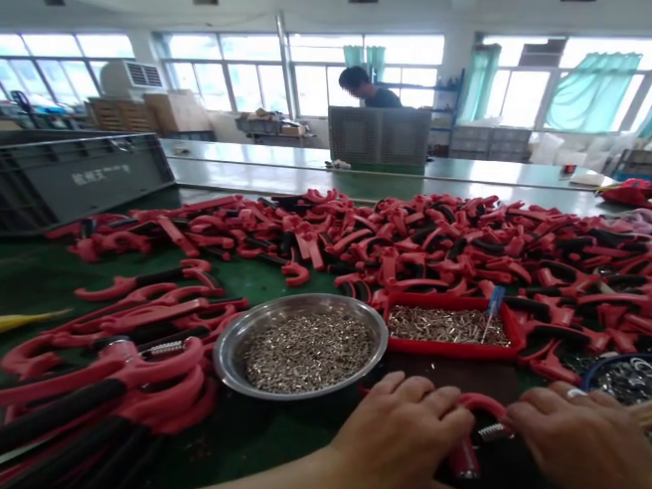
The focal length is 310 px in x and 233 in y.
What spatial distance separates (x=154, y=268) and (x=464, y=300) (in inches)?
21.95

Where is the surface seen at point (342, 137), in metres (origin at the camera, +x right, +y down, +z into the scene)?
(0.113, -0.839, 1.885)

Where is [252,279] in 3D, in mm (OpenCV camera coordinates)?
(-122, 84, 593)

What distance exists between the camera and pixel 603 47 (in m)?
3.694

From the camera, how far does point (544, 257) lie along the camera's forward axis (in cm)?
53.9

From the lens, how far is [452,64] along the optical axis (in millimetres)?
4421

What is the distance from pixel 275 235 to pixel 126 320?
353 mm

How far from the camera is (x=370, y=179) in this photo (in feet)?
5.048

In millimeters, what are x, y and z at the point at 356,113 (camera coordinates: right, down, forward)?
(188, -1005, 1828)

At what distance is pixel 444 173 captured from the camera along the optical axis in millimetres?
5301

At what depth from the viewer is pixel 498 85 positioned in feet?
15.523

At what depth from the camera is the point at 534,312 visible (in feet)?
1.320

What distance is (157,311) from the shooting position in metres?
0.467

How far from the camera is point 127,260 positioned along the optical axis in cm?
70.3

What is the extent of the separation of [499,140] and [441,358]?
17.481 ft

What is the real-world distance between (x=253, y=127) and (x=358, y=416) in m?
7.409

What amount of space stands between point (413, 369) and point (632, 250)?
0.542 meters

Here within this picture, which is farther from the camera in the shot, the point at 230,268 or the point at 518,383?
the point at 230,268

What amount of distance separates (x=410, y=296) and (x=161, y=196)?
113.1 cm
